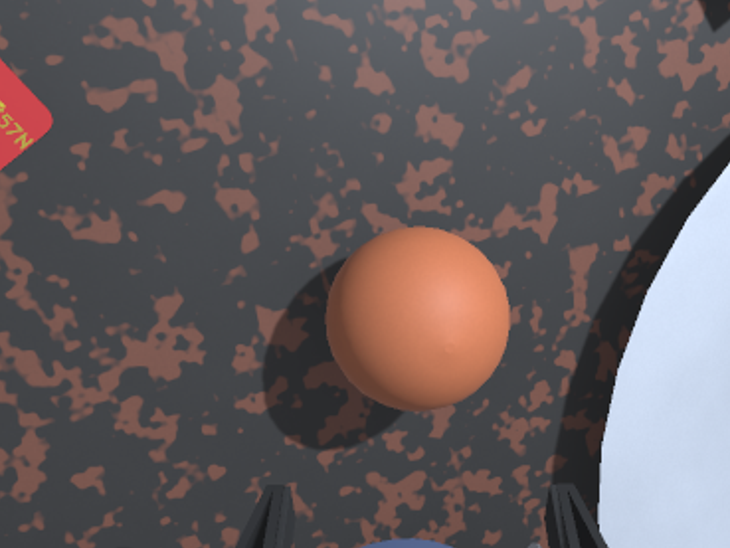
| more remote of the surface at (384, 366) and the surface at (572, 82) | the surface at (572, 82) |
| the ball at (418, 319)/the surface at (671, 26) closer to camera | the ball at (418, 319) |
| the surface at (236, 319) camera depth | 18 cm |
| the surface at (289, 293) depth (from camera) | 18 cm |
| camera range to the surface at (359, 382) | 16 cm |
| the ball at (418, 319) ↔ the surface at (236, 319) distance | 5 cm |
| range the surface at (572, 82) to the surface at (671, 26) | 3 cm |
